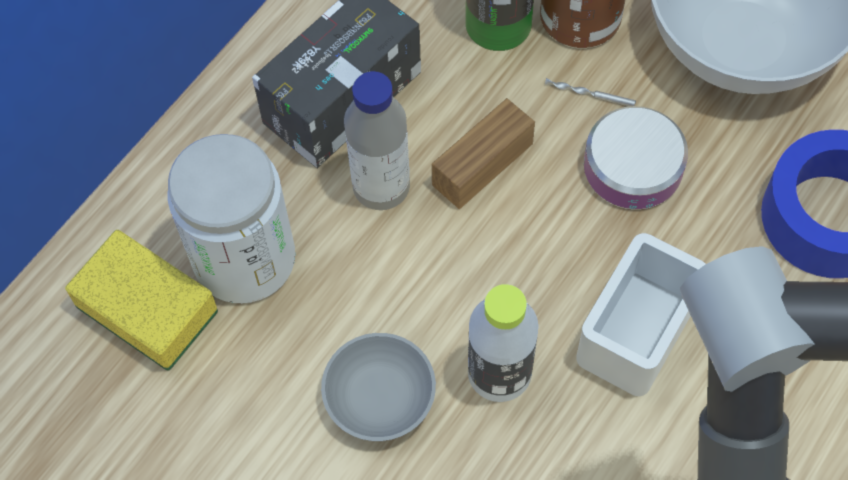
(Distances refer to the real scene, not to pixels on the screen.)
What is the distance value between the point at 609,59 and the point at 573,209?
0.154 m

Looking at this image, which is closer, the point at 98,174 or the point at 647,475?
the point at 647,475

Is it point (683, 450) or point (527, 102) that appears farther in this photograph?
point (527, 102)

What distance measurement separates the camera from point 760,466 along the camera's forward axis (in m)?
0.856

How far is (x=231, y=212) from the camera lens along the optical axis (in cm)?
107.0

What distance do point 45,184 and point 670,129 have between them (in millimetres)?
671

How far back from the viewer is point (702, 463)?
2.882 feet

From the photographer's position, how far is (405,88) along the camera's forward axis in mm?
1280

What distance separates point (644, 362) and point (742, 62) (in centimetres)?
33.0

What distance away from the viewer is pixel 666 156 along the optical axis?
3.954ft

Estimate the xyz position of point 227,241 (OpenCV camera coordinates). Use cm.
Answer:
(-14.7, 0.1, 108.2)

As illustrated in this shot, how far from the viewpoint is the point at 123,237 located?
1.176 m

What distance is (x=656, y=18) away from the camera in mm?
1227

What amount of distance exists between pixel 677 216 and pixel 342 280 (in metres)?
0.287

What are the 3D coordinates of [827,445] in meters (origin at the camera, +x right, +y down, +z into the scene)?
(0.315, 0.160, 1.131)

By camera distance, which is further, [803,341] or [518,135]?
[518,135]

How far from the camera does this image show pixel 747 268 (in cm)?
81.9
